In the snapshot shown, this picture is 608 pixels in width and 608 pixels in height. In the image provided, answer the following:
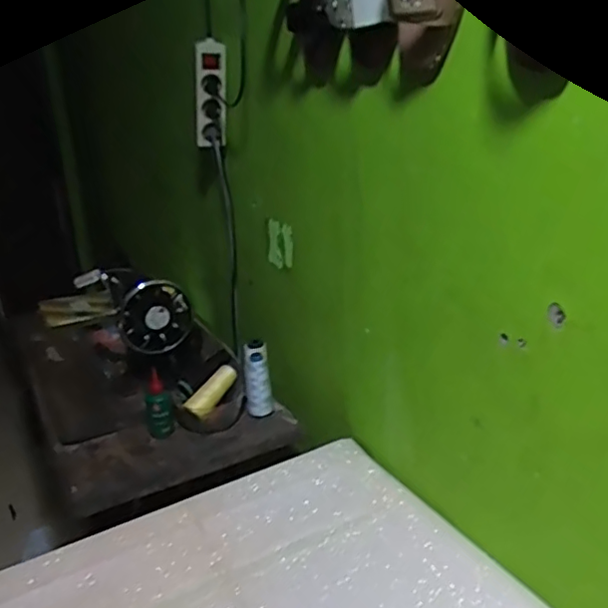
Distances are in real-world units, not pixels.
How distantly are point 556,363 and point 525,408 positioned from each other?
7.1 centimetres

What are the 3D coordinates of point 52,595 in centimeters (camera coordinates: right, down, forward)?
(-29.9, 34.6, 71.9)

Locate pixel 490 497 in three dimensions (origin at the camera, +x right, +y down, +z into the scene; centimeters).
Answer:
(22.0, 22.8, 71.0)

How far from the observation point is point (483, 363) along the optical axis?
0.68m

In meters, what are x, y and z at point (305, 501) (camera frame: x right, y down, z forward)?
(0.002, 0.271, 0.827)

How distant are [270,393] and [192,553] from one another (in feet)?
1.05

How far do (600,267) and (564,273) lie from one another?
0.114ft

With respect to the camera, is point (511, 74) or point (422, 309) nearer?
point (511, 74)

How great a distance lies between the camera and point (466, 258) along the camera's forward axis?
2.165ft

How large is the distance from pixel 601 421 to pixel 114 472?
0.70 m

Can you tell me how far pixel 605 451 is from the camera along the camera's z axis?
561mm

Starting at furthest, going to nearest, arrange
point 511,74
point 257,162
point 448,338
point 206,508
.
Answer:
point 257,162 → point 206,508 → point 448,338 → point 511,74

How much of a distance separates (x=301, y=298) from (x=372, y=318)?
0.700ft

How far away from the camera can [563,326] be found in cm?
56.8

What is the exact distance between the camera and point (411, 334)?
790 mm

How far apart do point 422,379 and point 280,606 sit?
31.8 cm

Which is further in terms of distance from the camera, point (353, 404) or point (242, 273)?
point (242, 273)

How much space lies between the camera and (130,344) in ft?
3.49

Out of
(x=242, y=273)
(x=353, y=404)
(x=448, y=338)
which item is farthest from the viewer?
(x=242, y=273)

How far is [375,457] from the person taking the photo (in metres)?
0.91

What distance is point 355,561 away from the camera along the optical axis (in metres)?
0.74

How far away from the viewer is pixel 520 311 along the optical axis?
0.61 m

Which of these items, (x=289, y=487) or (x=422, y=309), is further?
(x=289, y=487)
